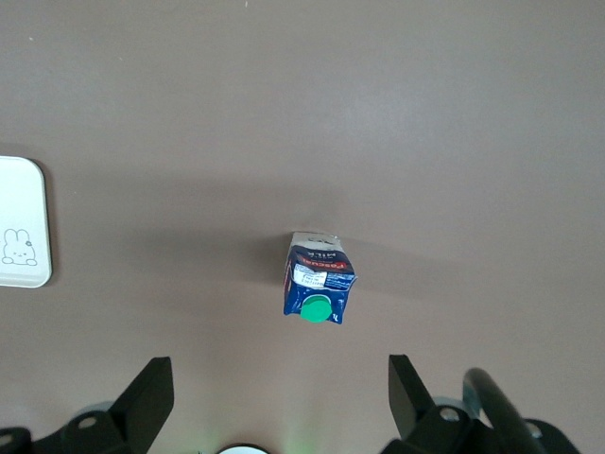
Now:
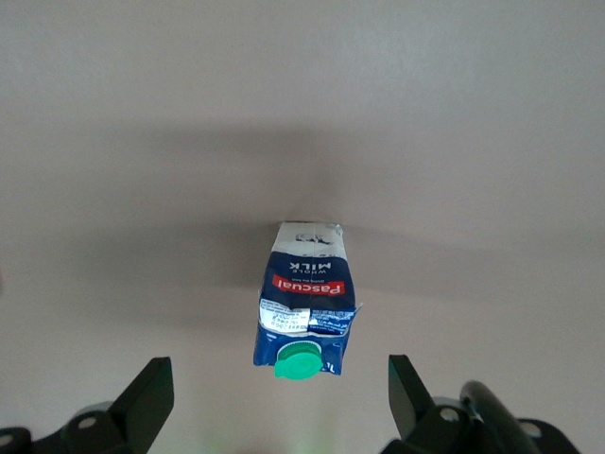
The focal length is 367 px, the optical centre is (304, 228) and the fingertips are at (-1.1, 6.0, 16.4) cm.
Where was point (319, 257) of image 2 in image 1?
[327, 250]
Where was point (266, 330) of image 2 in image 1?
[298, 285]
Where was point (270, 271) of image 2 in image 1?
[296, 254]
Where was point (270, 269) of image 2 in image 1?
[296, 253]
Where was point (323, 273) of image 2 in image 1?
[331, 258]
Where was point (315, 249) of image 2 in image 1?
[323, 246]
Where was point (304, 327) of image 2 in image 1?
[322, 284]
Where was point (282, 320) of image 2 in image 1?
[309, 277]
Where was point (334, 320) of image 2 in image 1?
[341, 279]
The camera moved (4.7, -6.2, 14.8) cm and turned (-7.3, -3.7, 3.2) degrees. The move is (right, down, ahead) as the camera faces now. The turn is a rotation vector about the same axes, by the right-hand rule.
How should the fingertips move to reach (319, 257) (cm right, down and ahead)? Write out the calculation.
In image 1: (327, 250)
Lens distortion: small
Corrected for the turn = (327, 250) rotated by (7.3, 3.7, -3.2) degrees = (351, 201)
Disparity in y = 201 - 257 = -56 px
Pixels from centre = 201 - 228 = -27 px
Depth = (focal length * move down - pixels from centre * move ahead) / disparity = (367 * (-6.2) - (-27) * 14.8) / (-56) = (-2275.4 - (-399.6)) / (-56) = -1875.8 / (-56) = 33.5 cm
Right of the camera = (x - centre x) * depth / focal length = (319 - 304) * 33.5 / 367 = 1.4 cm
Down from the camera = (y - centre y) * depth / focal length = (257 - 228) * 33.5 / 367 = 2.6 cm
From the fingertips = (right, down, depth) - fingertips = (1.4, 2.6, 33.5) - (-1.1, 6.0, 16.4) = (2.5, -3.4, 17.1) cm
Would closing now pinch that exact spot? no
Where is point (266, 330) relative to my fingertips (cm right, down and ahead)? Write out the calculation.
In image 1: (298, 285)
Lens distortion: small
Corrected for the turn = (298, 285) rotated by (7.3, 3.7, -3.2) degrees = (324, 237)
Disparity in y = 237 - 330 = -93 px
Pixels from centre = 237 - 228 = 9 px
Depth = (focal length * move down - pixels from centre * move ahead) / disparity = (367 * (-6.2) - 9 * 14.8) / (-93) = (-2275.4 - 133.2) / (-93) = -2408.6 / (-93) = 25.9 cm
Right of the camera = (x - centre x) * depth / focal length = (266 - 304) * 25.9 / 367 = -2.7 cm
Down from the camera = (y - centre y) * depth / focal length = (330 - 228) * 25.9 / 367 = 7.2 cm
From the fingertips = (right, down, depth) - fingertips = (-2.7, 7.2, 25.9) - (-1.1, 6.0, 16.4) = (-1.6, 1.2, 9.5) cm
Would closing now pinch that exact spot? no
